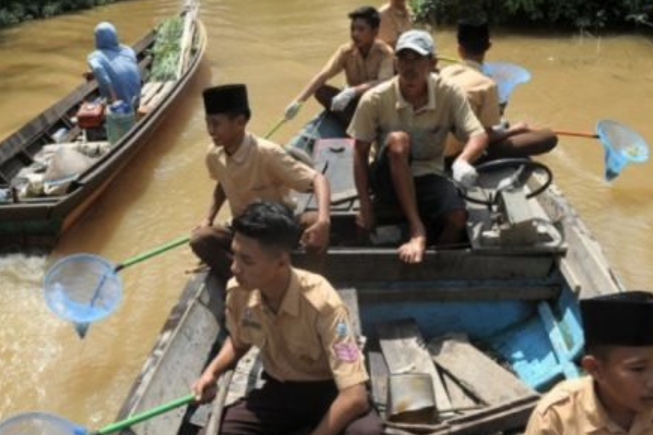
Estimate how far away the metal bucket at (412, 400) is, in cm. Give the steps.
Endpoints: (412, 370), (412, 423)
Physical size ≈ 25.4 cm
Size in the image = 423 - 370 = 53 px
Focal length ≈ 740 px
Depth = focal length · physical size / size in the image = 740 · 25.4 / 53 = 354.6 cm
